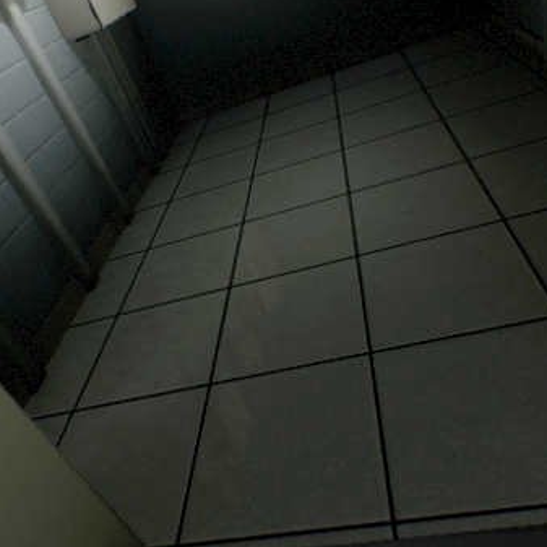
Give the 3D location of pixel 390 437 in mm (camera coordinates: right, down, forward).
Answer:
(276, 391, 1247)

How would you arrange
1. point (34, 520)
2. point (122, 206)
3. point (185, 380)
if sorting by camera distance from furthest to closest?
point (122, 206)
point (185, 380)
point (34, 520)

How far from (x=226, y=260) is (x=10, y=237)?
33.6 inches

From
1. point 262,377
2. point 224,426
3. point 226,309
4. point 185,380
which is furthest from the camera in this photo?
point 226,309

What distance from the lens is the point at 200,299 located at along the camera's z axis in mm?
2011

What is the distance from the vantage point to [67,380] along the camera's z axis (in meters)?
1.87

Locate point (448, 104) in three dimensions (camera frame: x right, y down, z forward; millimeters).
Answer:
(898, -871, 2714)

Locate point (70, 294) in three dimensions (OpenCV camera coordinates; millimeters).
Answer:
(-890, 92, 2240)

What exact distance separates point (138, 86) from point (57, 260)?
1798 mm

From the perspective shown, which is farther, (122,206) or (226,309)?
(122,206)

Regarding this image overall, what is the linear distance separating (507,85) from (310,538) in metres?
2.43

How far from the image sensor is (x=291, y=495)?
1.21 m

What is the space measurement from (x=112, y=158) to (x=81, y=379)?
1.53m

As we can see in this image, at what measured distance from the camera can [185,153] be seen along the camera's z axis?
3.56 metres

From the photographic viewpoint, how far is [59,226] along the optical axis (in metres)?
2.24

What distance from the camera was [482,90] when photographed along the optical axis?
272cm

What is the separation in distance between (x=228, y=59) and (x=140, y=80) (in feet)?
2.33

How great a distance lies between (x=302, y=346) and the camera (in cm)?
160

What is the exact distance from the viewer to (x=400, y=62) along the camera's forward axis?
11.7ft

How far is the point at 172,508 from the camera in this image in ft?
4.21

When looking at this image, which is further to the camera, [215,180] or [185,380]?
[215,180]

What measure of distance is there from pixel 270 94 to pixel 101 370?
2.83 meters

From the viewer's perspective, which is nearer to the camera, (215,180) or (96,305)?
(96,305)
